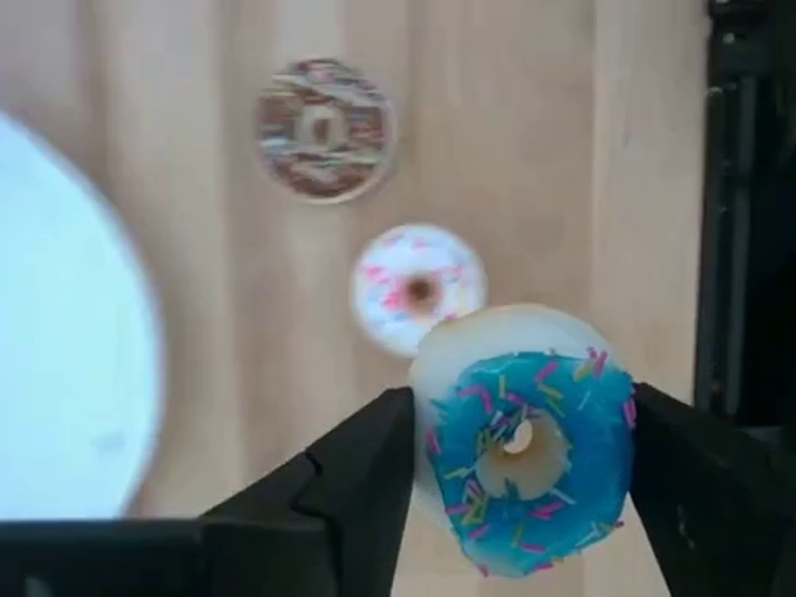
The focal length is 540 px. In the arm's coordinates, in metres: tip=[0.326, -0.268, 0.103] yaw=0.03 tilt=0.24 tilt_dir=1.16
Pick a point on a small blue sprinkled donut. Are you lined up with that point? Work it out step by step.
Small blue sprinkled donut: at (521, 387)
Spot straight below the gripper: (511, 397)
Offset right in the image ≈ -0.002 m
Offset up in the image ≈ 0.007 m
Image right, in the arm's axes = (cos(yaw), sin(yaw)) = (cos(0.03), sin(0.03)) = (1.000, 0.030)
Image up, in the arm's axes = (-sin(yaw), cos(yaw)) = (-0.030, 1.000)
Move = offset right * image right + offset up * image up = -0.002 * (1.000, 0.030) + 0.007 * (-0.030, 1.000) = (-0.002, 0.007) m
Goal = tip + move = (0.326, -0.268) + (-0.002, 0.007) = (0.324, -0.261) m
Length of the move = sqrt((-0.002)^2 + 0.007^2) = 0.007 m
Lined up (within 0.02 m)? 0.007 < 0.02, so yes
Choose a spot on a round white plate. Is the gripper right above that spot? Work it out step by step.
Round white plate: at (43, 325)
Spot straight below the gripper: (511, 397)
Offset right in the image ≈ -0.157 m
Offset up in the image ≈ 0.001 m
Image right, in the arm's axes = (cos(yaw), sin(yaw)) = (cos(0.03), sin(0.03)) = (1.000, 0.030)
Image up, in the arm's axes = (-sin(yaw), cos(yaw)) = (-0.030, 1.000)
Move = offset right * image right + offset up * image up = -0.157 * (1.000, 0.030) + 0.001 * (-0.030, 1.000) = (-0.157, -0.004) m
Goal = tip + move = (0.326, -0.268) + (-0.157, -0.004) = (0.169, -0.272) m
Length of the move = sqrt((-0.157)^2 + (-0.004)^2) = 0.157 m
Lined up (within 0.02 m)? 0.157 >= 0.02, so no
